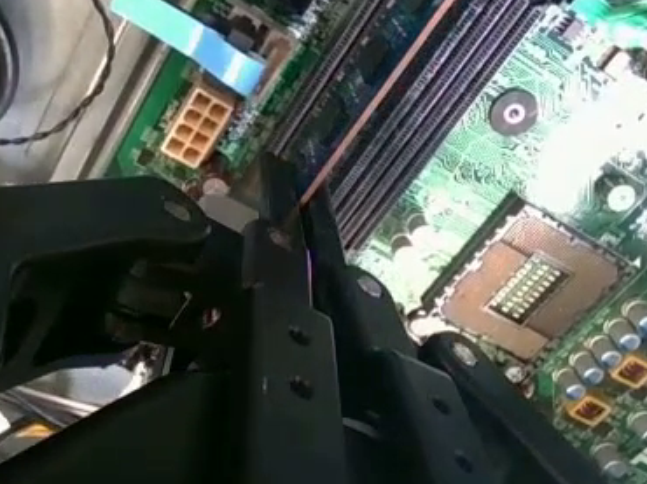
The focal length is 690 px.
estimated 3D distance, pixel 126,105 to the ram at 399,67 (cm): 6.9
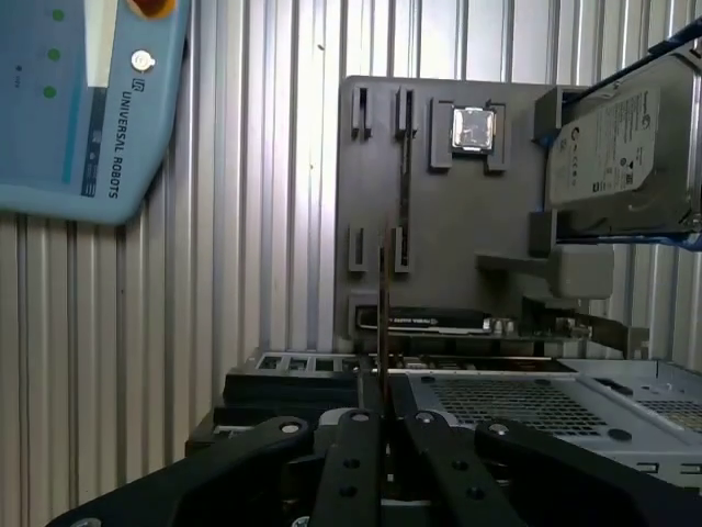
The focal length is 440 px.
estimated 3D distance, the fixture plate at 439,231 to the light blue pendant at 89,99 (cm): 28.6
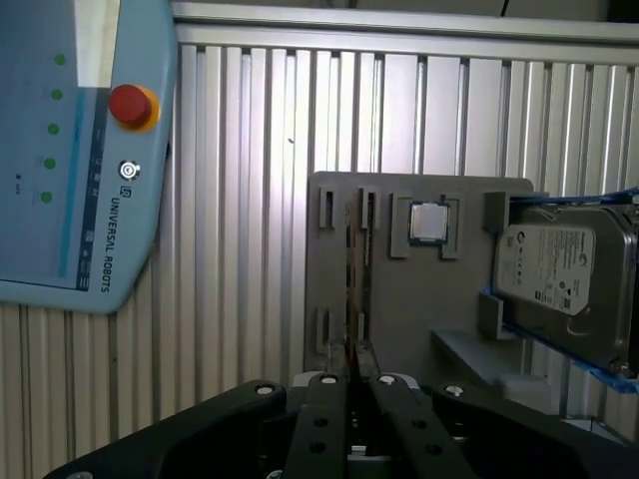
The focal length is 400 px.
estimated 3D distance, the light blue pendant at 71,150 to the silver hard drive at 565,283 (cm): 38.7
